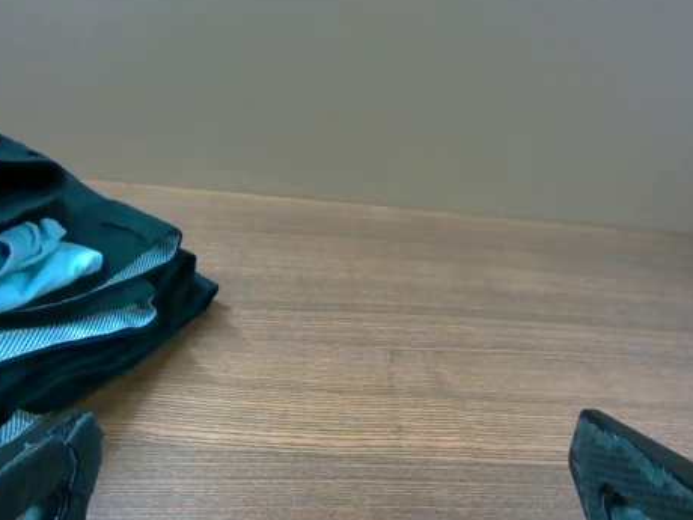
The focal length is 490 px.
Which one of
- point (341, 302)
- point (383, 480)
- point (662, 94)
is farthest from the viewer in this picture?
point (662, 94)

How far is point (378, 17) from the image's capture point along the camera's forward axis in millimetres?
516

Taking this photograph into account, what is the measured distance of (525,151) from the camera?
0.601 m

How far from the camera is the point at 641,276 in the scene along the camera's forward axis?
0.546 metres

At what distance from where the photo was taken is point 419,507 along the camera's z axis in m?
0.271

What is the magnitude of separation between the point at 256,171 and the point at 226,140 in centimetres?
5.0

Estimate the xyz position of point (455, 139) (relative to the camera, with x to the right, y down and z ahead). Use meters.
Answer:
(0.131, -0.144, 0.589)

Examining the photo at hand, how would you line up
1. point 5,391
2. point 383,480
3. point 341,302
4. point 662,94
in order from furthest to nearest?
point 662,94 > point 341,302 > point 383,480 > point 5,391

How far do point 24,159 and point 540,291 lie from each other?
444 mm

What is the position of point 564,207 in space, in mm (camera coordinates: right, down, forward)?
(286, -69, 644)

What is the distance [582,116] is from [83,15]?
0.565 m

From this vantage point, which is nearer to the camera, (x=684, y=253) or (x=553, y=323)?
(x=553, y=323)

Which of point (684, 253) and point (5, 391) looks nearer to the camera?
point (5, 391)

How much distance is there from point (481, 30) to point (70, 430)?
557 mm

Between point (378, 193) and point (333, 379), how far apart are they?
324mm

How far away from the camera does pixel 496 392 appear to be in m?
0.358

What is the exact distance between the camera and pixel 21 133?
55.9 cm

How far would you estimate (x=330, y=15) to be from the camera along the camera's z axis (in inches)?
20.17

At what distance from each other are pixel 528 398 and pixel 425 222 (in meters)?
0.283

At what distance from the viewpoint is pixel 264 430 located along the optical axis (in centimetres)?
30.1

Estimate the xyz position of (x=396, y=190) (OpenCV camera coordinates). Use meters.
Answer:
(0.063, -0.087, 0.621)

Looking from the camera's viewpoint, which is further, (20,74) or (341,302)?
(20,74)

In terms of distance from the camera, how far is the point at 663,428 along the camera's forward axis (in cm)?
34.6
